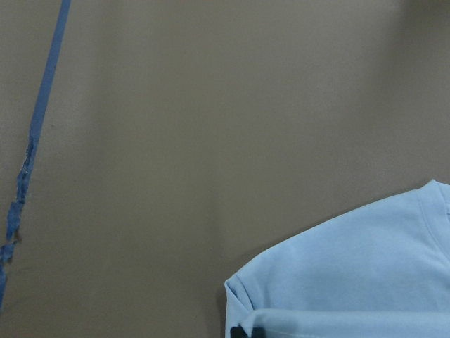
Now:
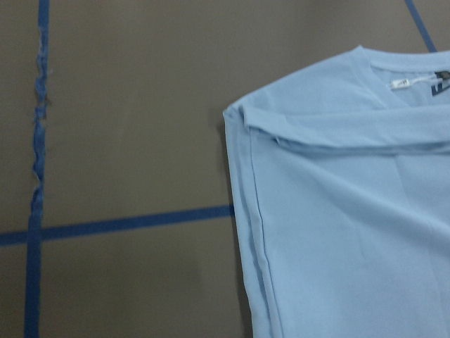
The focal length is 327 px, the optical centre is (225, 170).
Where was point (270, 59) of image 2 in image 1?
[299, 201]
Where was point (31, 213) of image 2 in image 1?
out of view
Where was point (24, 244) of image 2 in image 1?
out of view
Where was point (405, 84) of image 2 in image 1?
out of view
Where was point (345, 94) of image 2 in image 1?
[406, 261]
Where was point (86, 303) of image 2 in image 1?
out of view
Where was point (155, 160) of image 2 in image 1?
out of view
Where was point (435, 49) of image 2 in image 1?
out of view
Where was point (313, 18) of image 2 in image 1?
[365, 137]
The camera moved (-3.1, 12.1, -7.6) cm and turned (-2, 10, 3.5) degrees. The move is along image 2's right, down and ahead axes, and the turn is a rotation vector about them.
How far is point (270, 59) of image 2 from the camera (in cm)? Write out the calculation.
Match in image 1: (299, 201)
Lens distortion: small
With the camera's turn undone = (299, 201) rotated by (2, -10, -3.5) degrees = (242, 186)
Parallax in y = 186 - 59 = 127 px
Pixels from centre = 186 - 170 = 16 px
Depth = (focal length × move down - pixels from centre × move ahead) / parallax = (327 × 12.1 - 16 × (-7.6)) / 127 = (3956.7 - (-121.6)) / 127 = 4078.3 / 127 = 32.1 cm
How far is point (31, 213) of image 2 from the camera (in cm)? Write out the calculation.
Match in image 1: out of view, so can't triangulate
Estimated depth ≈ 24.2 cm
